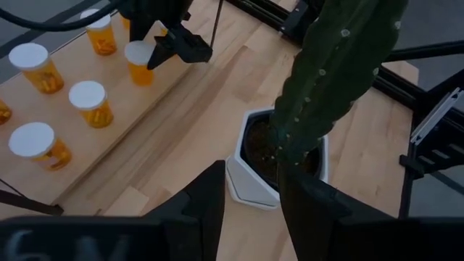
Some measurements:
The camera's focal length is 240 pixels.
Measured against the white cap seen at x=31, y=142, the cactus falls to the right in the image.
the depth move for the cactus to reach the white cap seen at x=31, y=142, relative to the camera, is farther
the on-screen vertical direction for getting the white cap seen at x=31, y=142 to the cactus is up
